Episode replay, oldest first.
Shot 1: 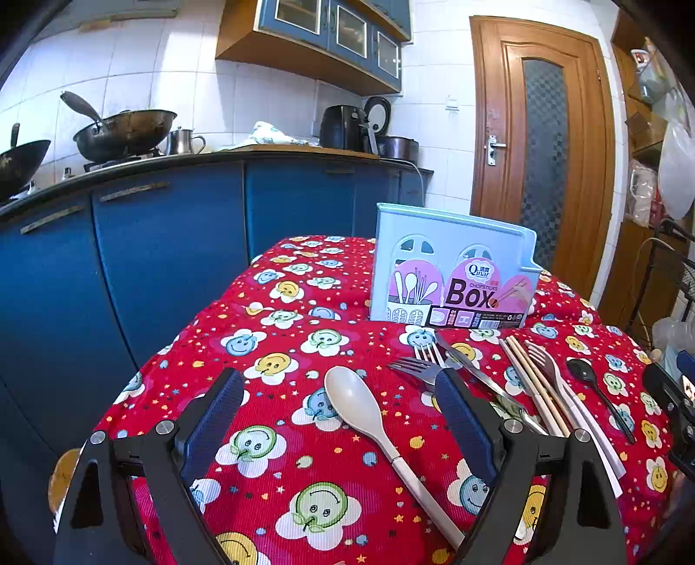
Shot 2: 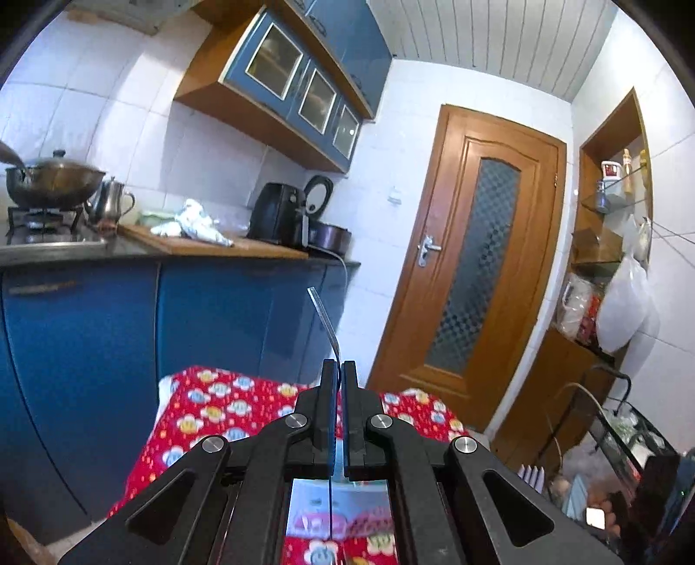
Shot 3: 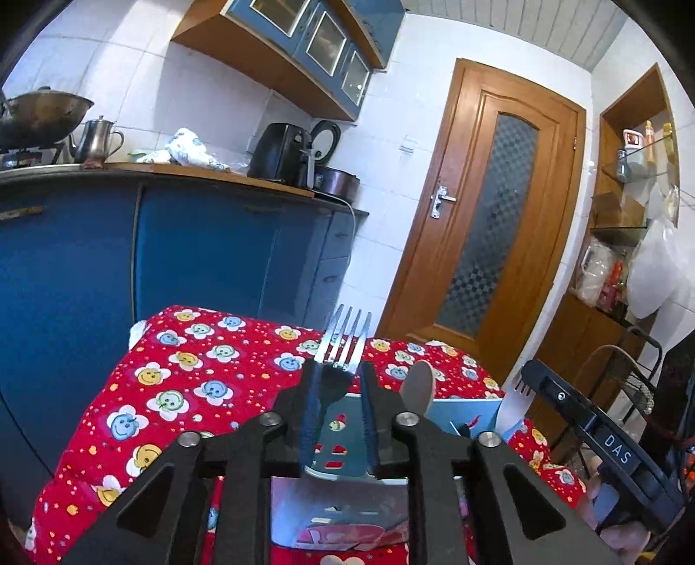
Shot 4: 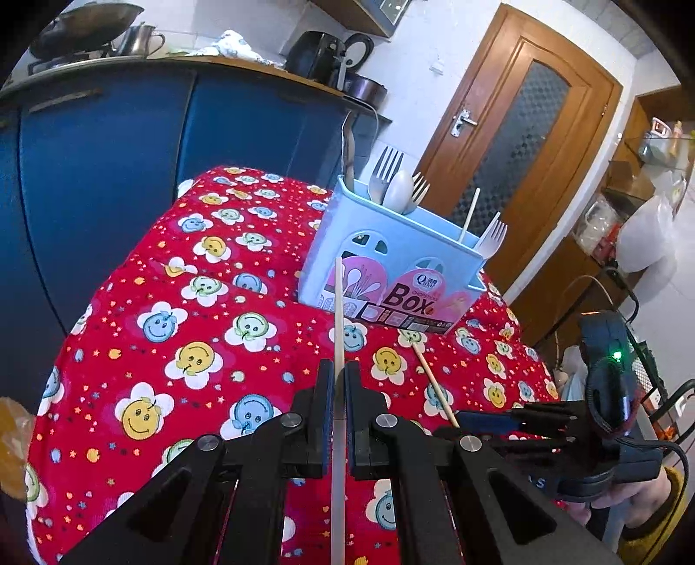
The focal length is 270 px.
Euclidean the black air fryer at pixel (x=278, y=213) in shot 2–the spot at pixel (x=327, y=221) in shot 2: 592 millimetres
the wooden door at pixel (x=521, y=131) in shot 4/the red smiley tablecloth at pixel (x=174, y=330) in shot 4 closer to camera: the red smiley tablecloth
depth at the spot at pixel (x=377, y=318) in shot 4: 266 millimetres
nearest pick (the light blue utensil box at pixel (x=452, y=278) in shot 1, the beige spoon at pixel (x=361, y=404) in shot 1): the beige spoon
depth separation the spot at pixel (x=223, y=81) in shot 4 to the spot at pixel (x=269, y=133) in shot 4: 269 millimetres
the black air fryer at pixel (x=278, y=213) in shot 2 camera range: 1128 millimetres
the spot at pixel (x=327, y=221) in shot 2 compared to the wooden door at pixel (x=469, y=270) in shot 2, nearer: the wooden door at pixel (x=469, y=270) in shot 2
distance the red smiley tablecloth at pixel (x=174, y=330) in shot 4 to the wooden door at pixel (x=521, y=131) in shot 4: 1652 millimetres
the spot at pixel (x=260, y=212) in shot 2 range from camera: 1170 millimetres
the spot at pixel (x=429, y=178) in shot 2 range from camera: 1400 millimetres
